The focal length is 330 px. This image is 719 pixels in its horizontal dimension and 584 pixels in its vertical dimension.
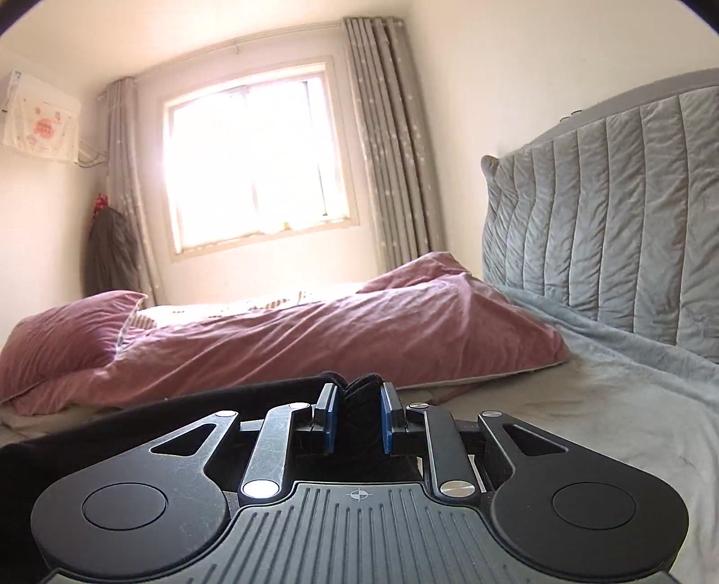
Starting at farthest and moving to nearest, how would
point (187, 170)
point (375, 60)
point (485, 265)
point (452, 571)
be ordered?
1. point (187, 170)
2. point (375, 60)
3. point (485, 265)
4. point (452, 571)

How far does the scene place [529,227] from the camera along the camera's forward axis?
1.07 meters

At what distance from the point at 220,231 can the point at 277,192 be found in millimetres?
531

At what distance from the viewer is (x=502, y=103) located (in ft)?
3.98

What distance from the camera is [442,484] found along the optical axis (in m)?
0.06

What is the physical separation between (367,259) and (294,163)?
0.94 m

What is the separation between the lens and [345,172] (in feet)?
7.58

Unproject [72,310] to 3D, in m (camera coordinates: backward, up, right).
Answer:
(-0.739, -0.003, -0.876)

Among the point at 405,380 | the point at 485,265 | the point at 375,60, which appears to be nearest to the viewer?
the point at 405,380

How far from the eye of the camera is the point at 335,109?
2.21 meters

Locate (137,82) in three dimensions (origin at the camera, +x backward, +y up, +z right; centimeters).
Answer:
(-194.5, 199.8, -196.4)

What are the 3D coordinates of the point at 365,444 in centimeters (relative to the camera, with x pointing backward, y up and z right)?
(-12.6, -5.4, 0.2)

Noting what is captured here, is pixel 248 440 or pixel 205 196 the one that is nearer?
pixel 248 440

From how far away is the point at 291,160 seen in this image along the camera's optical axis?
7.720ft

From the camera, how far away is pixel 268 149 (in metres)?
2.31

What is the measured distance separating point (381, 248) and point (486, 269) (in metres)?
0.96

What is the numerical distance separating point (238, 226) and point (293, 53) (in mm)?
1507

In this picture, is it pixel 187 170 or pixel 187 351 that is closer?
pixel 187 351

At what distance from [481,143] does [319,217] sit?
1347mm

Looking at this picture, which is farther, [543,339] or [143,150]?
[143,150]

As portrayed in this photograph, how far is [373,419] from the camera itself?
12.9cm

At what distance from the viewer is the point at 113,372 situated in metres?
0.61

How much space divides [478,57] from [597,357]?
1503 mm
